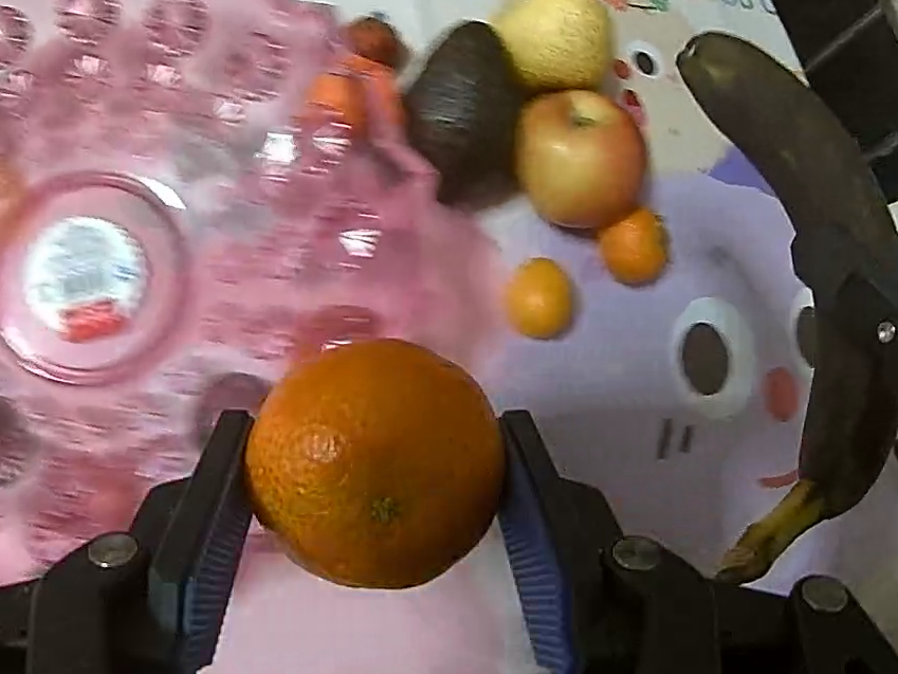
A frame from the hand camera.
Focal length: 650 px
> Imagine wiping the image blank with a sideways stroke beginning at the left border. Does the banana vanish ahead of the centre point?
no
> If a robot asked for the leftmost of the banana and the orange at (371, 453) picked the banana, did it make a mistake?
yes
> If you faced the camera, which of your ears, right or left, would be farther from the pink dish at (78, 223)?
left
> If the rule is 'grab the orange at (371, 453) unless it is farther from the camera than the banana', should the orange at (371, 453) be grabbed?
yes
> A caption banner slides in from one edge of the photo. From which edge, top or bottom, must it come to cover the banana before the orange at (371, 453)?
top
